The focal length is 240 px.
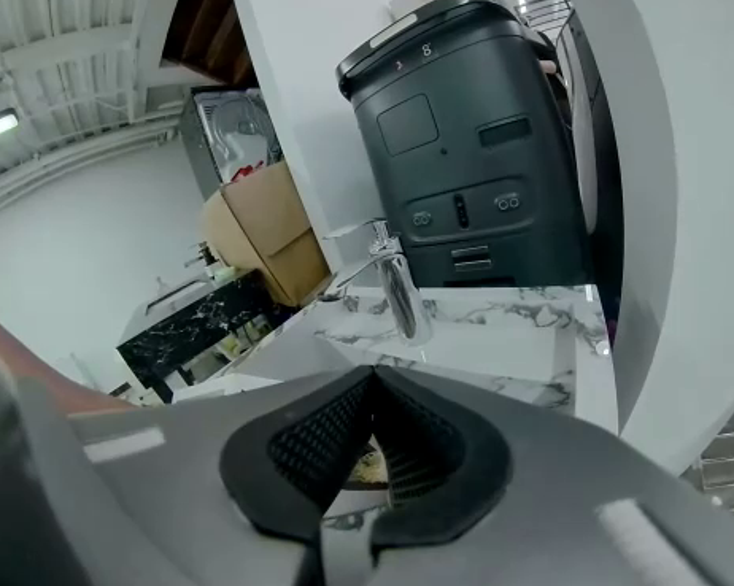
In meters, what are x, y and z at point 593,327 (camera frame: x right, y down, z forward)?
(0.204, 0.040, 0.170)

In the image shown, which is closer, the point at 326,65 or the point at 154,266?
the point at 326,65

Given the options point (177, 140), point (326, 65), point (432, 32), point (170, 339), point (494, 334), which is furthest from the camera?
point (177, 140)

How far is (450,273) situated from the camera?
656mm

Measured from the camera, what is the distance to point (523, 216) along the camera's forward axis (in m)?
0.471

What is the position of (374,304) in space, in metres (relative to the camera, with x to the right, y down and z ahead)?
(0.012, 0.019, 0.415)

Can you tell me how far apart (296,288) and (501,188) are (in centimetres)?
69.7

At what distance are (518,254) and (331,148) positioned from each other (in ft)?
2.230

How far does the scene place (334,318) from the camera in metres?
0.465

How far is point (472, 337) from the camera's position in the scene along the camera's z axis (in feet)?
0.954

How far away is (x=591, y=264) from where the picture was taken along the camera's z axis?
1.688 feet

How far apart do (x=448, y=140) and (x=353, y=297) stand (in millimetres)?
417

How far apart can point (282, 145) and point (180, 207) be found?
2790 millimetres

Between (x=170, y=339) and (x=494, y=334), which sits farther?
(x=170, y=339)

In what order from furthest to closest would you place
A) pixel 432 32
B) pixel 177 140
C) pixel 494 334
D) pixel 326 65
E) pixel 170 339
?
1. pixel 177 140
2. pixel 326 65
3. pixel 170 339
4. pixel 432 32
5. pixel 494 334

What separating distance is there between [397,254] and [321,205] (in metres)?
0.546

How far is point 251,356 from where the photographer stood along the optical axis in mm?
359

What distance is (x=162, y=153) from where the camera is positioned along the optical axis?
220.3 centimetres

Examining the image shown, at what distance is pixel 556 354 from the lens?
0.695 ft

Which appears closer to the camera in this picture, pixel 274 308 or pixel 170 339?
pixel 170 339

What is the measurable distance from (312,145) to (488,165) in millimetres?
548

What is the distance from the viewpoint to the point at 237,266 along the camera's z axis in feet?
2.967

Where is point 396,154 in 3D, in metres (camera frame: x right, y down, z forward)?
(0.076, -0.361, 0.561)
